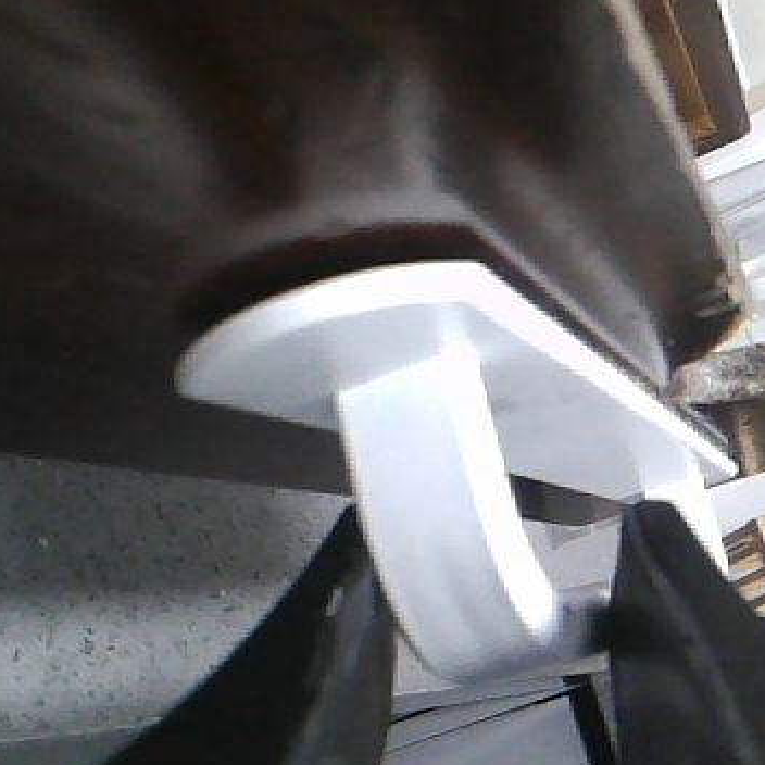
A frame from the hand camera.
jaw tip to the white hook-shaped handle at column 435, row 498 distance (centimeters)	3.0
